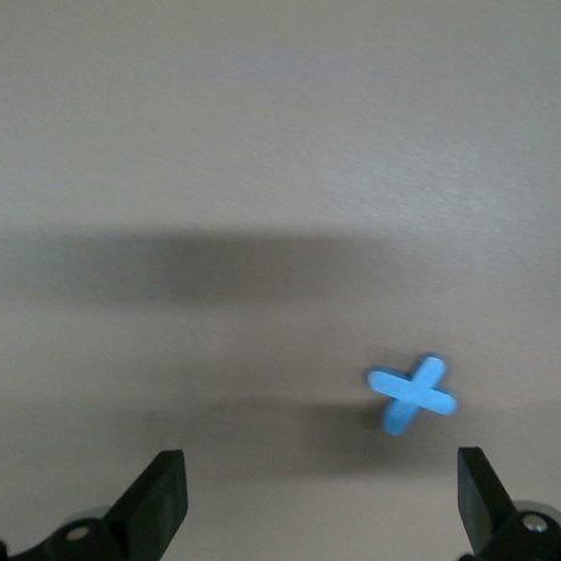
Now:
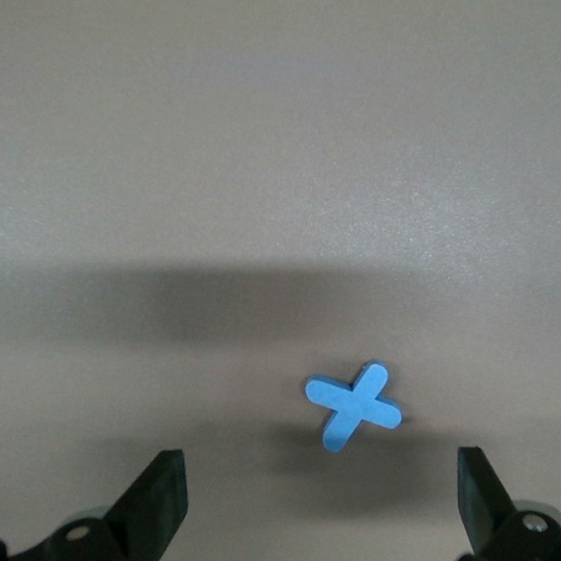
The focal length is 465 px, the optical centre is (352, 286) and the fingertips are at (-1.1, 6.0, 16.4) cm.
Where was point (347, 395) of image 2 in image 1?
[407, 384]
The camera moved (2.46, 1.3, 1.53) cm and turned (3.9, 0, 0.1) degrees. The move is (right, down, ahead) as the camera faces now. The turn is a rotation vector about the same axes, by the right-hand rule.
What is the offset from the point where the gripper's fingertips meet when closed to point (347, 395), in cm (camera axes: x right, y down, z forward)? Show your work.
In image 1: (407, 384)
Lens distortion: small
Without the rotation = (407, 384) rotated by (-3.9, 0, -0.1) degrees = (408, 417)
Parallax in x = 408 − 347 = 61 px
Pixels from centre = 408 − 352 = 56 px
Depth = (focal length × move right − pixels from centre × move ahead) / parallax = (465 × 2.46 − 56 × 1.53) / 61 = (1143.9 − 85.68) / 61 = 1058.22 / 61 = 17.3 cm
Right of the camera = (x − centre x) × depth / focal length = (347 − 352) × 17.3 / 465 = -0.2 cm
Down from the camera = (y − centre y) × depth / focal length = (395 − 286) × 17.3 / 465 = 4.1 cm
From the fingertips = (right, down, depth) − fingertips = (-0.2, 4.1, 17.3) − (-1.1, 6.0, 16.4) = (0.9, -1.9, 0.9) cm
Between the fingers? no
